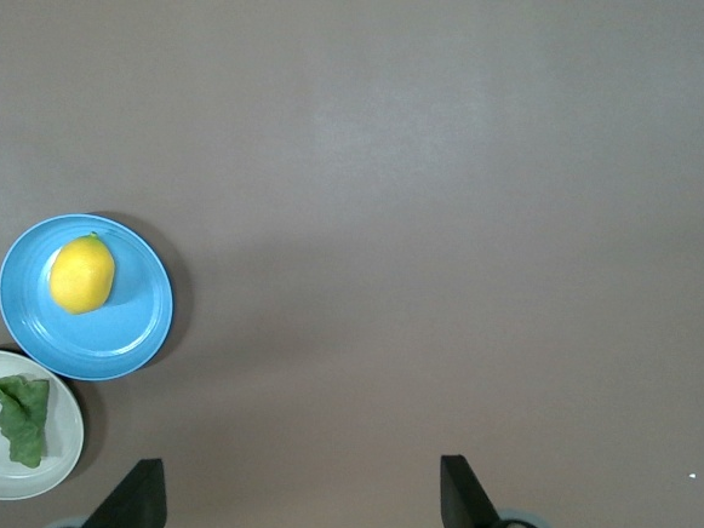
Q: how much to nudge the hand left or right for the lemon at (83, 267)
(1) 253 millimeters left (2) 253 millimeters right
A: 1
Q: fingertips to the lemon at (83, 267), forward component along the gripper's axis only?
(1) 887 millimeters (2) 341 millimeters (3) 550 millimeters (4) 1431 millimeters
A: 2
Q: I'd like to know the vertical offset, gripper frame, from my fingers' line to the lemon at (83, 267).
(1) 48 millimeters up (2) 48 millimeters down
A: 1
